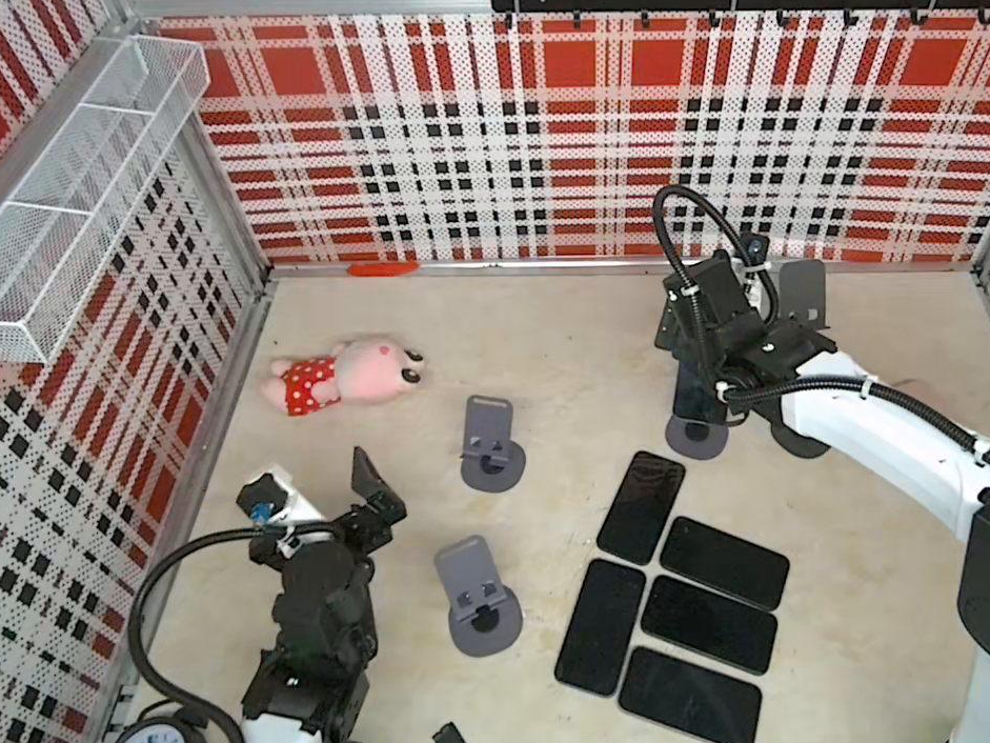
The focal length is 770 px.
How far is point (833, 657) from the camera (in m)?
0.867
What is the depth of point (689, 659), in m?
0.845
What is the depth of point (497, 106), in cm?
106.4
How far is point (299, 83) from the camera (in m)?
1.022
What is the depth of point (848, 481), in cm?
99.8
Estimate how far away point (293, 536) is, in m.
0.673
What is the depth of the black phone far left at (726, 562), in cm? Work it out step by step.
Actual size: about 15.2 cm
Edges: (665, 540), (786, 585)
Size in the image = sqrt((786 - 665)^2 + (585 - 540)^2) = 129 px
Distance = focal length * actual size / size in the image = 770 * 15.2 / 129 = 90.7 cm
